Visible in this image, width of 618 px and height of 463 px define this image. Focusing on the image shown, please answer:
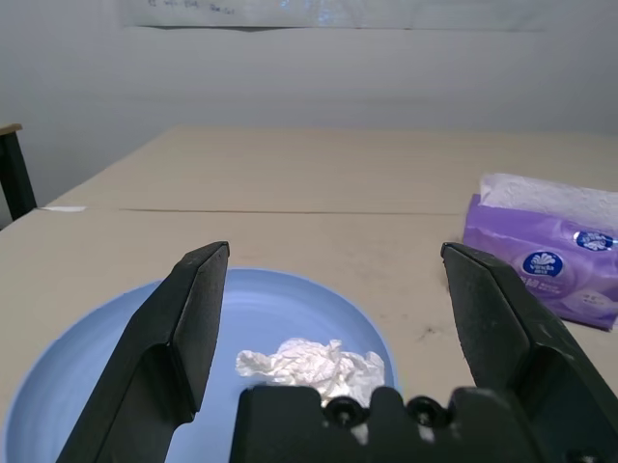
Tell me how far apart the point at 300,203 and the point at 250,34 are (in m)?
1.12

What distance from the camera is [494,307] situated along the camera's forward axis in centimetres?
9.0

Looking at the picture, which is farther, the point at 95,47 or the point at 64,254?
the point at 95,47

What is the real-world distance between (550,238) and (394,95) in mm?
1321

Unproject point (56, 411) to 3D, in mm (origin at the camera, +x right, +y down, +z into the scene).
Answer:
(-127, 89, 189)

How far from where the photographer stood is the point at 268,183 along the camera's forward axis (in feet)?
1.95

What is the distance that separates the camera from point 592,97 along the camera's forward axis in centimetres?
149.8

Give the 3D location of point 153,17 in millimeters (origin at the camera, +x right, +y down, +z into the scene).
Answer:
(-552, -769, 1333)

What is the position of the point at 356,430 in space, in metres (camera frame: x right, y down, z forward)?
(0.007, 0.028, 0.054)

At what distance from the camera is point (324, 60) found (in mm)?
1418

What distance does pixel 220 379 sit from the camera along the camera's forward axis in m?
0.22

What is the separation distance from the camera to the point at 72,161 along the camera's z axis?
1.55 meters

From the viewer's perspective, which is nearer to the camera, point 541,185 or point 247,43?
point 541,185

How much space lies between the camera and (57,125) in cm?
149.3

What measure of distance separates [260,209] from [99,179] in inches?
11.76

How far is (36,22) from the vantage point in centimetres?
133.8

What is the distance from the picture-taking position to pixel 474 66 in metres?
1.44

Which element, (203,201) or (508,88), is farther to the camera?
(508,88)

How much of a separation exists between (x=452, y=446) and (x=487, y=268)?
0.06m

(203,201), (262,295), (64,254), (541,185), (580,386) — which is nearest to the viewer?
(580,386)

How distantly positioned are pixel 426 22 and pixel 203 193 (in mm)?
1234

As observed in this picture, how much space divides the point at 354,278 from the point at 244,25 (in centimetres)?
130.7

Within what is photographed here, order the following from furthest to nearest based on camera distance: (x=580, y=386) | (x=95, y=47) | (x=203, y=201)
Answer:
1. (x=95, y=47)
2. (x=203, y=201)
3. (x=580, y=386)
